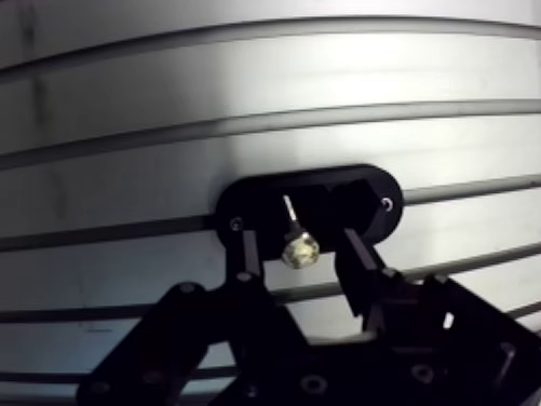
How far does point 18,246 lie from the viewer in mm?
219

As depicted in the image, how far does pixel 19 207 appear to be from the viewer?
20.9cm

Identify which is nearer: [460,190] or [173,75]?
[173,75]

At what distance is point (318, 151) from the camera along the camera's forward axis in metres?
0.222

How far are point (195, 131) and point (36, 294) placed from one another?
5.56 inches

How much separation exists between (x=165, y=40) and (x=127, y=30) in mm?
21

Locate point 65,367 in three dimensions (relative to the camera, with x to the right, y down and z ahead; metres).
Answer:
(-0.134, 0.110, 0.235)

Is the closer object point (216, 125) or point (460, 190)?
point (216, 125)

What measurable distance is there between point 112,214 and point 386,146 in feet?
0.513

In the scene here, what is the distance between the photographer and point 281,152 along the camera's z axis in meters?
0.220

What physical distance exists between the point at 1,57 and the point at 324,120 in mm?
187

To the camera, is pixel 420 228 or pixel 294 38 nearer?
pixel 294 38

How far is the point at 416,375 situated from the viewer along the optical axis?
0.272ft

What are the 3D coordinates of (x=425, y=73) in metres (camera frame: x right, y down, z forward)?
(0.091, -0.073, 0.219)

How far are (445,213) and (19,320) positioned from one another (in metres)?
0.280

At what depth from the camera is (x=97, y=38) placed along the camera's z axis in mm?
194

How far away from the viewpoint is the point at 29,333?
0.227m

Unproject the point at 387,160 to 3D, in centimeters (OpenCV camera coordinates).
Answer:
(6.6, -2.4, 22.7)

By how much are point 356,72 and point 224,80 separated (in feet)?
0.235

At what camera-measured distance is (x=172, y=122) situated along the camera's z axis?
0.209m

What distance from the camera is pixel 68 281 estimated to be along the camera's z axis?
0.730 feet
